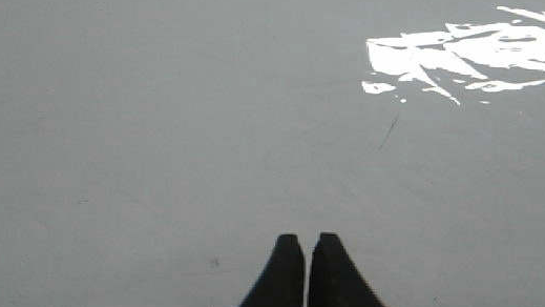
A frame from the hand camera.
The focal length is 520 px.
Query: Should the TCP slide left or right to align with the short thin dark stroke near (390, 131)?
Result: Right
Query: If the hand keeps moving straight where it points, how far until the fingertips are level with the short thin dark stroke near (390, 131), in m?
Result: 0.098 m
